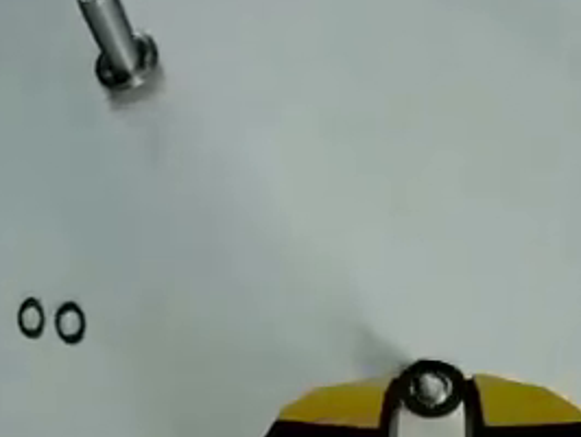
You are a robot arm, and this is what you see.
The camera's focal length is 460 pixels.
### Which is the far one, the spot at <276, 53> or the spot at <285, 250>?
the spot at <276, 53>

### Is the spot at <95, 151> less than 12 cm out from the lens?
nope

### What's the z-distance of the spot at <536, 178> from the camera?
about 19.9 cm

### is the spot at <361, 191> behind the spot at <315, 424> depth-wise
yep

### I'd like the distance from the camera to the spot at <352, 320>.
about 18.5 cm

